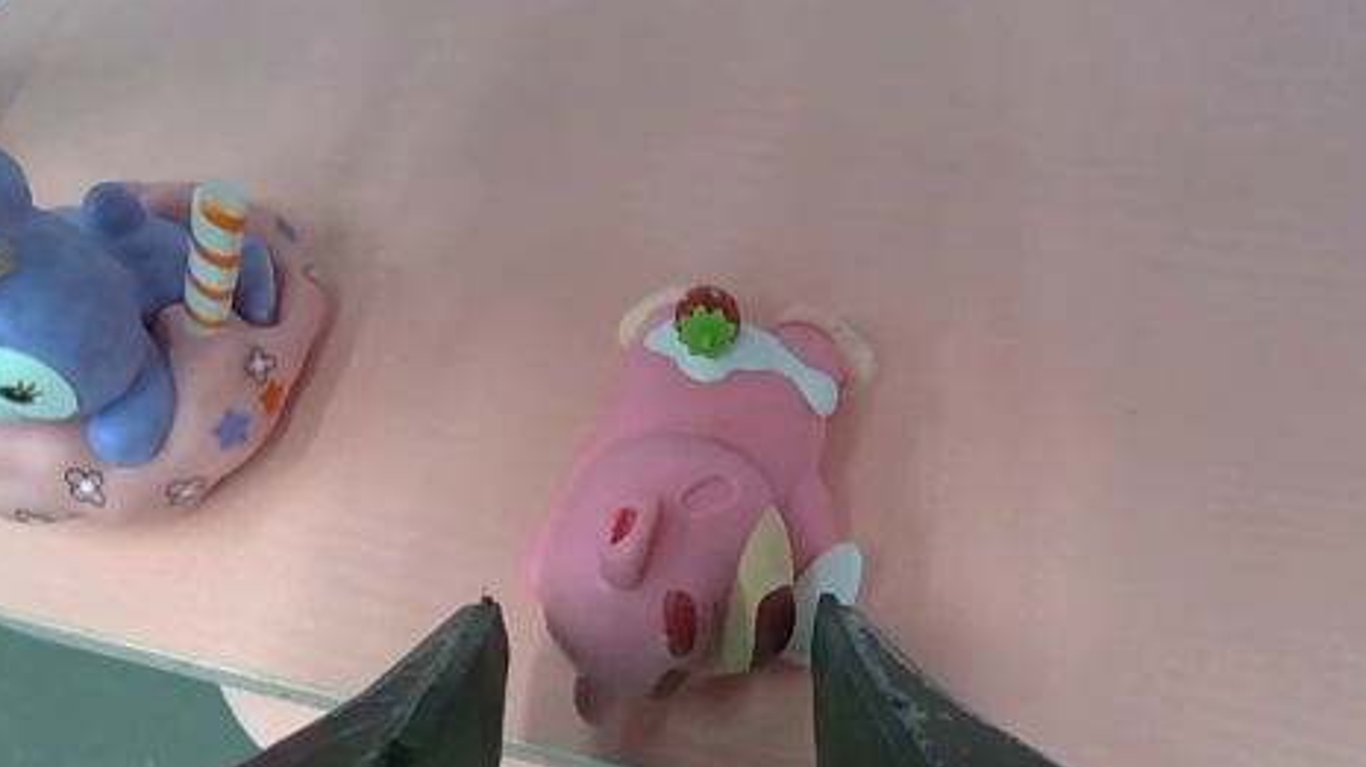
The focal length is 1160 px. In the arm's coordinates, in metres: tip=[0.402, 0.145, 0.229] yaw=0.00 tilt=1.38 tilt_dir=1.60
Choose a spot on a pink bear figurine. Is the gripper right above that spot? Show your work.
Pink bear figurine: at (685, 556)
Spot straight below the gripper: (661, 627)
Gap right in the image: about 0.005 m
Gap up in the image: about 0.002 m
Image right, in the arm's axes = (cos(yaw), sin(yaw)) = (cos(0.00), sin(0.00)) = (1.000, 0.000)
Image up, in the arm's axes = (-sin(yaw), cos(yaw)) = (0.000, 1.000)
Move = gap right * image right + gap up * image up = 0.005 * (1.000, 0.000) + 0.002 * (0.000, 1.000) = (0.005, 0.002) m
Target = tip + move = (0.402, 0.145) + (0.005, 0.002) = (0.407, 0.147) m
Length of the move = sqrt(0.005^2 + 0.002^2) = 0.005 m
Lined up (within 0.02 m)? 0.005 < 0.02, so yes
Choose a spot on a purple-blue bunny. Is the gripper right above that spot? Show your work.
Purple-blue bunny: at (22, 301)
Spot straight below the gripper: (661, 627)
Gap right in the image: about -0.077 m
Gap up in the image: about 0.034 m
Image right, in the arm's axes = (cos(yaw), sin(yaw)) = (cos(0.00), sin(0.00)) = (1.000, 0.000)
Image up, in the arm's axes = (-sin(yaw), cos(yaw)) = (0.000, 1.000)
Move = gap right * image right + gap up * image up = -0.077 * (1.000, 0.000) + 0.034 * (0.000, 1.000) = (-0.077, 0.034) m
Target = tip + move = (0.402, 0.145) + (-0.077, 0.034) = (0.325, 0.179) m
Length of the move = sqrt((-0.077)^2 + 0.034^2) = 0.084 m
Lined up (within 0.02 m)? 0.084 >= 0.02, so no
